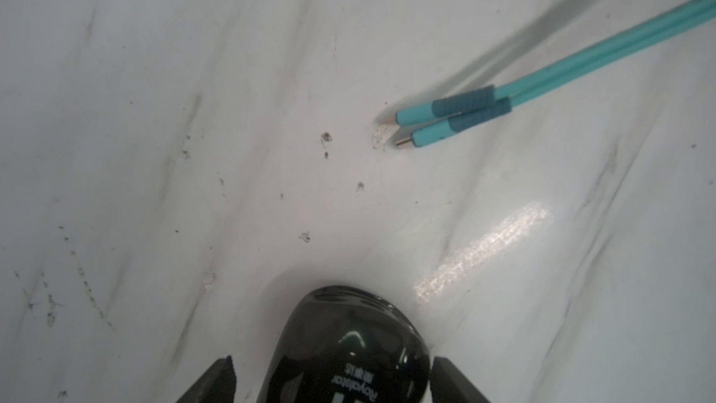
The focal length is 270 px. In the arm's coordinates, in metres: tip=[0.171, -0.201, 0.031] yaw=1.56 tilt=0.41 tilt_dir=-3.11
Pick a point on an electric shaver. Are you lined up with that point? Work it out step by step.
Electric shaver: at (339, 379)
Where the gripper would land: (334, 374)
Offset right in the picture ≈ 0.002 m
Offset up in the picture ≈ 0.005 m
Picture right, in the arm's axes = (cos(yaw), sin(yaw)) = (cos(1.56), sin(1.56)) = (0.011, 1.000)
Picture up, in the arm's axes = (-sin(yaw), cos(yaw)) = (-1.000, 0.011)
Move = offset right · picture right + offset up · picture up = 0.002 · (0.011, 1.000) + 0.005 · (-1.000, 0.011) = (-0.005, 0.002) m
New position = tip + move = (0.171, -0.201) + (-0.005, 0.002) = (0.166, -0.199) m
Length of the move = √((-0.005)² + 0.002²) = 0.005 m
Lined up (within 0.02 m)? 0.005 < 0.02, so yes
